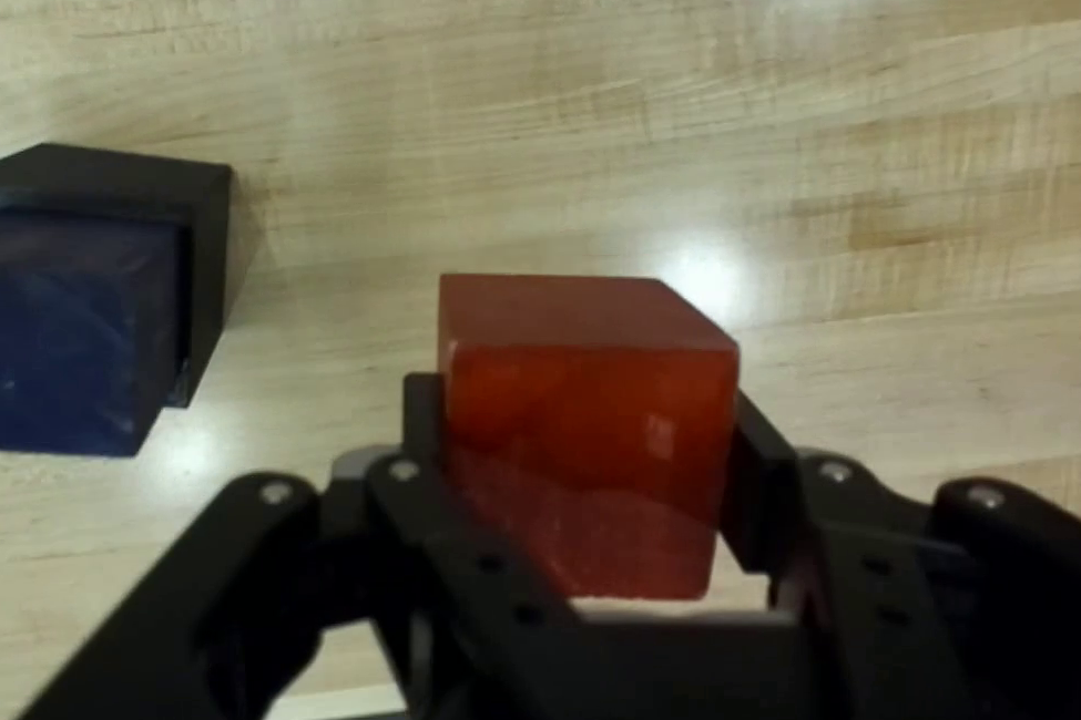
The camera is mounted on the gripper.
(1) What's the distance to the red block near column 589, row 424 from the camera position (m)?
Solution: about 0.141 metres
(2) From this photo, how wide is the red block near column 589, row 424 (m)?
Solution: about 0.049 metres
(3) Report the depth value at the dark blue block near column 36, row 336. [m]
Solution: about 0.189 metres
